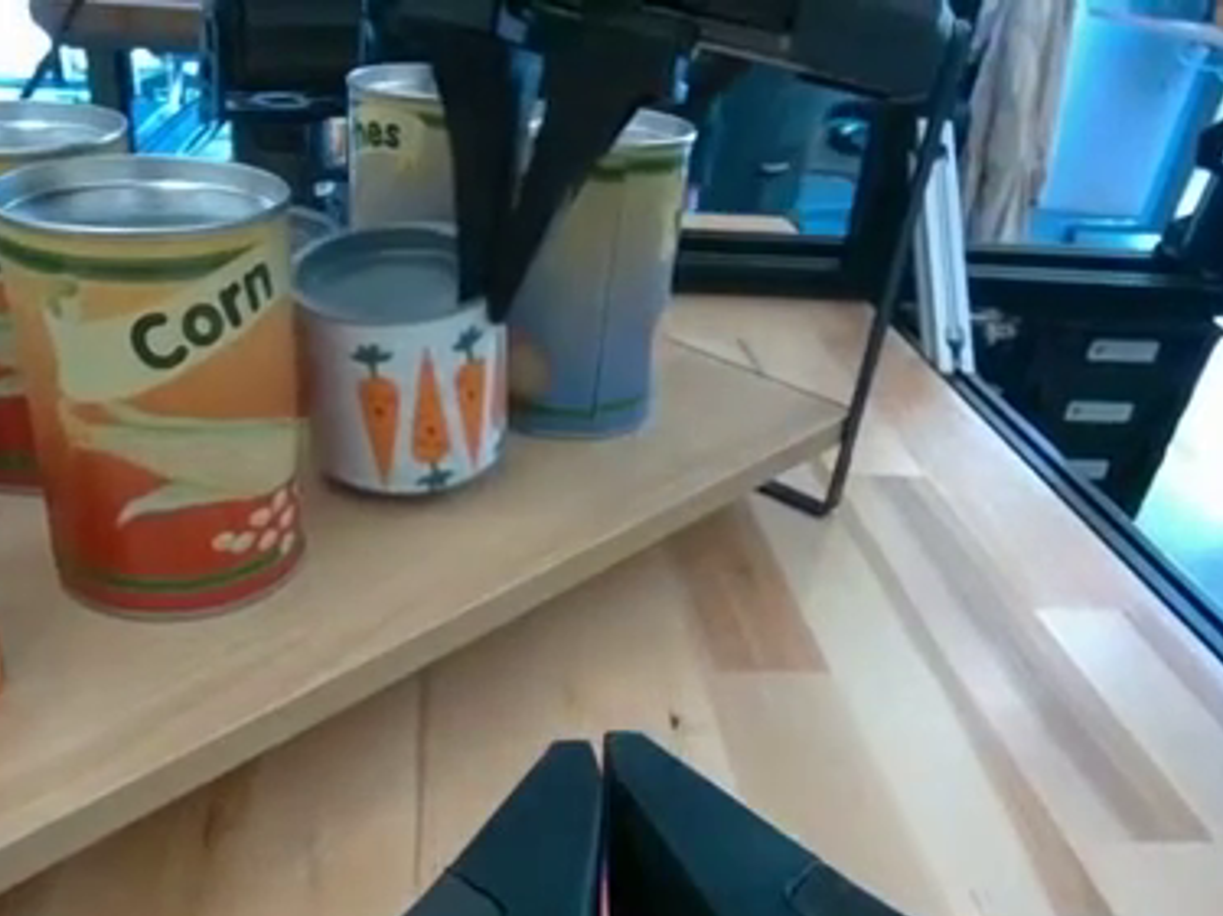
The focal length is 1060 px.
Q: Would a coin placed midway between the small carrot can @ [412, 363] and the corn can @ [151, 379] be on the right of the corn can @ [151, 379] in the photo?
A: Yes
Q: If the corn can @ [151, 379] had been mistakenly moved to exactly where the small carrot can @ [412, 363] is, which way would it need to go back in the image, right or left?
A: Left
